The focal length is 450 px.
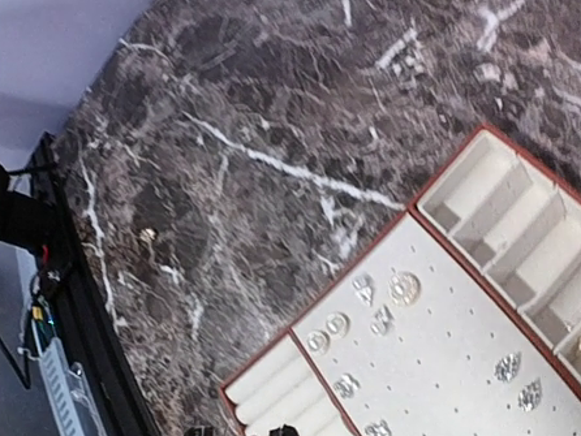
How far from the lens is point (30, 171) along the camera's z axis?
55.4 cm

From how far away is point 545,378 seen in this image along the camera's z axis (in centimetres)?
15.9

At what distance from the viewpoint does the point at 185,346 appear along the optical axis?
307 mm

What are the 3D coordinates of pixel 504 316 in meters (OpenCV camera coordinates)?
(0.095, 0.043, 0.178)

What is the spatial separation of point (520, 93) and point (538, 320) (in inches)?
4.98

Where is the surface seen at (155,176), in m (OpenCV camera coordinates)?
(-0.124, -0.039, 0.397)

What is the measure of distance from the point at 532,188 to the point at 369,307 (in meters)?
0.10

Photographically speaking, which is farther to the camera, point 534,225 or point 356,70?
point 356,70

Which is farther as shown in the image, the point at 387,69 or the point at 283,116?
the point at 283,116

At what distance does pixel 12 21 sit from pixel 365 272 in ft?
1.91

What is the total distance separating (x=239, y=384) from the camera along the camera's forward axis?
24.5cm

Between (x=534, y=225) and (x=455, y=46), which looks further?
(x=455, y=46)

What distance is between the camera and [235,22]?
40.8 centimetres

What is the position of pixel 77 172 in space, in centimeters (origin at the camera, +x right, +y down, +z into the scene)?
(-26.0, -5.7, 50.3)

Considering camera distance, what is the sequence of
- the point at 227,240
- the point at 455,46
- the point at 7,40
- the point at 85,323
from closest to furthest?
the point at 455,46
the point at 227,240
the point at 85,323
the point at 7,40

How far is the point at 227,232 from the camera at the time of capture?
12.65 inches

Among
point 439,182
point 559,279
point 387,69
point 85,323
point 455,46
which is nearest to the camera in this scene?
point 559,279

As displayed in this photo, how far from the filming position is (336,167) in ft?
0.93

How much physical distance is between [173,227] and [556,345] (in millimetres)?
290

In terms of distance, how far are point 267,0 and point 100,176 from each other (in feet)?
0.85

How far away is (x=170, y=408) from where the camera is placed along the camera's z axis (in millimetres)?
296

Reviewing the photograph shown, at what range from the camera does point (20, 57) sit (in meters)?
0.53

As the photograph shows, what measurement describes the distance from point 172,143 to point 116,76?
0.21 metres
